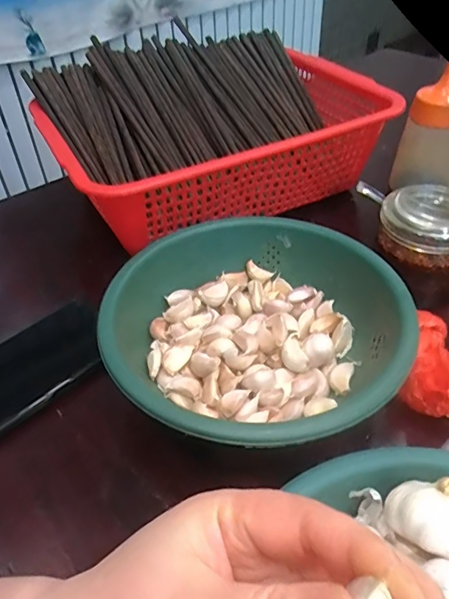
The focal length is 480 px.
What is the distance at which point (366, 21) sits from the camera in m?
1.829

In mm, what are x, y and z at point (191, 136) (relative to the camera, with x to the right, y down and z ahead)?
(-40, -197, 578)

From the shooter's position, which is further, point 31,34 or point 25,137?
point 25,137

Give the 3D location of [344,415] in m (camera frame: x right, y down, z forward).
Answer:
(0.073, 0.070, 0.291)

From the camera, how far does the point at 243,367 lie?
14.87 inches

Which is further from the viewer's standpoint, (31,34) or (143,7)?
(143,7)

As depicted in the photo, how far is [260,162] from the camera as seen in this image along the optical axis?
1.531ft

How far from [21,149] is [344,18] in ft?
4.019

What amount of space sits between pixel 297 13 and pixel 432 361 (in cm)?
156.7

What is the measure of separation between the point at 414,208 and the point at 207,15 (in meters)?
1.241

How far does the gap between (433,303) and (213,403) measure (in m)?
0.237

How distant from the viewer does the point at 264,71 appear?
24.88 inches

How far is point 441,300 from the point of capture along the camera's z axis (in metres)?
0.447

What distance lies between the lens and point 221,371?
37.8 cm

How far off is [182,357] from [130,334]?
0.152ft

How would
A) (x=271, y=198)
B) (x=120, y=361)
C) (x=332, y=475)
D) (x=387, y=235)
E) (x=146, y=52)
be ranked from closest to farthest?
(x=332, y=475)
(x=120, y=361)
(x=387, y=235)
(x=271, y=198)
(x=146, y=52)

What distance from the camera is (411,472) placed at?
0.868 ft

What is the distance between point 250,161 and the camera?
457mm

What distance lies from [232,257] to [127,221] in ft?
0.356

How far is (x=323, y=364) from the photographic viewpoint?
15.25 inches

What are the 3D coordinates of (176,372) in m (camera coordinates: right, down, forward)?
(-0.038, 0.057, 0.373)

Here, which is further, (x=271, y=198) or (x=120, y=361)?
(x=271, y=198)

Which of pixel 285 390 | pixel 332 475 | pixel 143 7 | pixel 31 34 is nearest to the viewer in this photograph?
pixel 332 475
